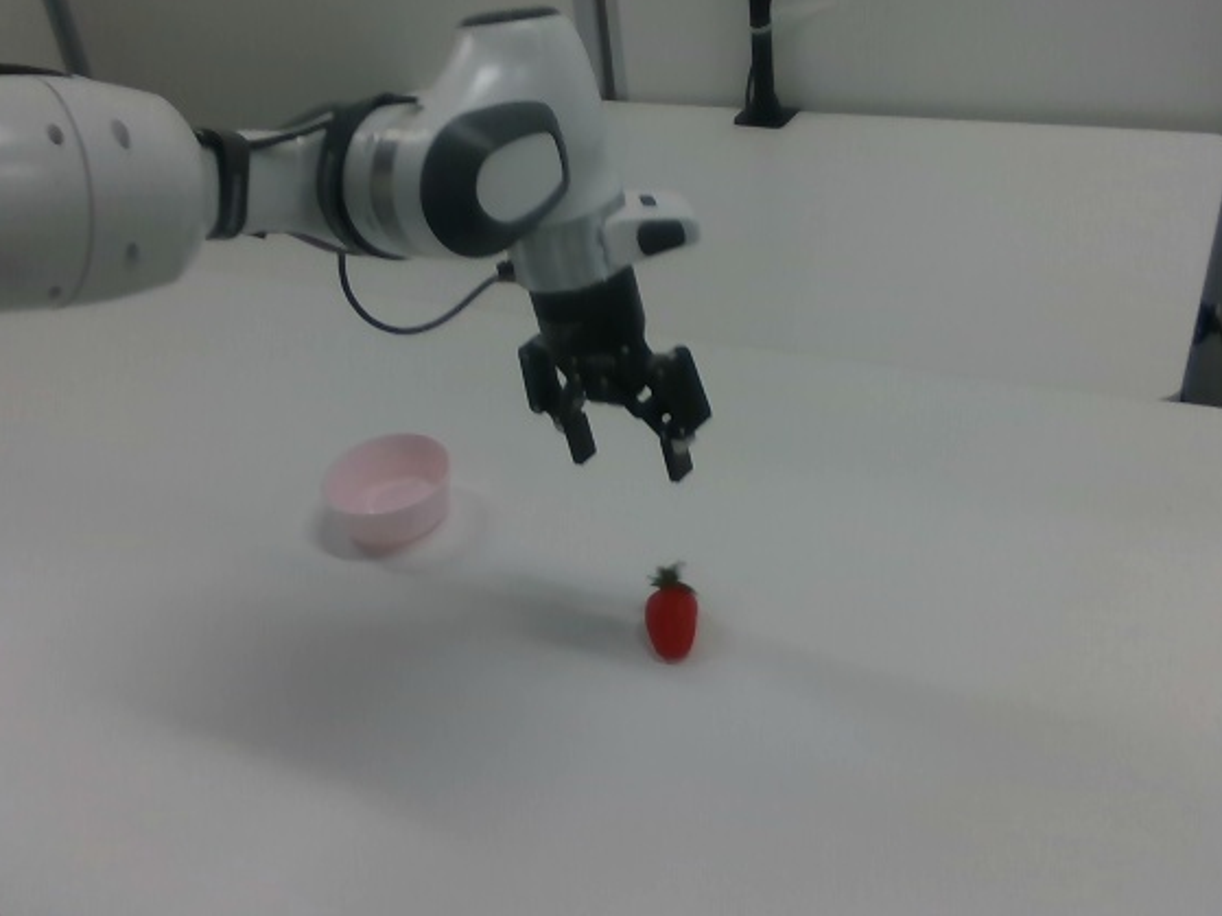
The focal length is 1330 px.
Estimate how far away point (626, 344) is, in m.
0.909
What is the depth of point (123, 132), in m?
0.608
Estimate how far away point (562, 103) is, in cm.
82.6
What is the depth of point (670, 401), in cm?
90.9
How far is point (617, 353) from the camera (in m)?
0.918
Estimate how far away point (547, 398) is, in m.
1.005
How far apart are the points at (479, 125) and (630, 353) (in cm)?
21.3
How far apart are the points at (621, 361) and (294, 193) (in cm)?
25.0
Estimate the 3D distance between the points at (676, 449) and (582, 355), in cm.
9.9
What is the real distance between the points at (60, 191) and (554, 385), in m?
0.482
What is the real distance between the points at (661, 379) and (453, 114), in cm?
23.9
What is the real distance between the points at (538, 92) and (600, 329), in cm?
16.9
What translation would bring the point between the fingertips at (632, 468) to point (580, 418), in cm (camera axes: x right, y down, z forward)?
-3.9, -3.7, 1.5
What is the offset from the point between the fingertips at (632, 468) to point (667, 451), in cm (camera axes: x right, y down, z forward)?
2.2, -1.5, -5.1
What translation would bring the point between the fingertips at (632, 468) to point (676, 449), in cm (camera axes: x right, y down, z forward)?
2.9, -1.7, -5.2
